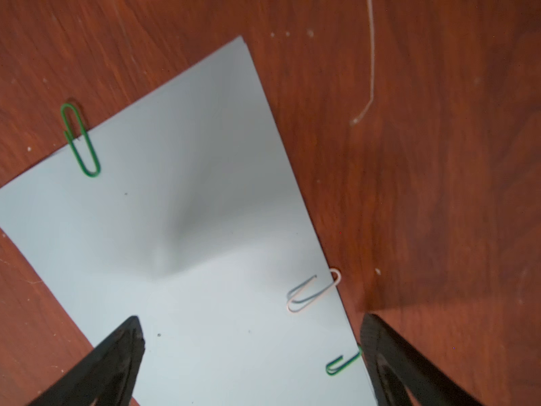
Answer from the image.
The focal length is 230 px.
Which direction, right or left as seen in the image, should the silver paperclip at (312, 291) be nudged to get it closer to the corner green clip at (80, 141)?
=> Left.
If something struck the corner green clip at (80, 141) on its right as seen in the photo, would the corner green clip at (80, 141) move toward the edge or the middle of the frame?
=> The edge.
